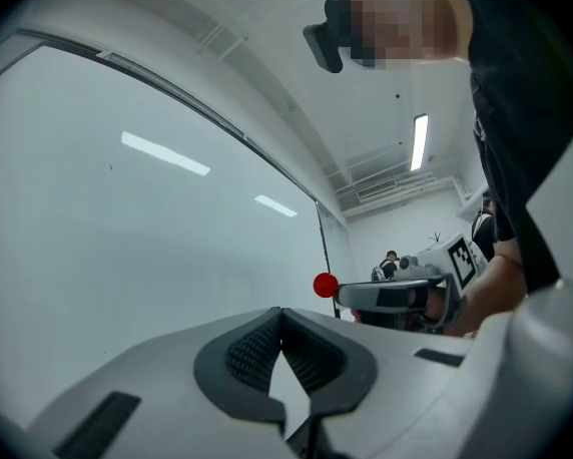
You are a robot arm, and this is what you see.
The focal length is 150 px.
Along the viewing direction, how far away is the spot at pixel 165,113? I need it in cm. 23.3 cm
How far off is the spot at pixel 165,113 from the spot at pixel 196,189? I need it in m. 0.205 m
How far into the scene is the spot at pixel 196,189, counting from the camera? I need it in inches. 10.7 in
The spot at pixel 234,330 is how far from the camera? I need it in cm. 6.8 cm
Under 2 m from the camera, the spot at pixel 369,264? No
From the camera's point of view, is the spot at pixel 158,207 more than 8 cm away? Yes
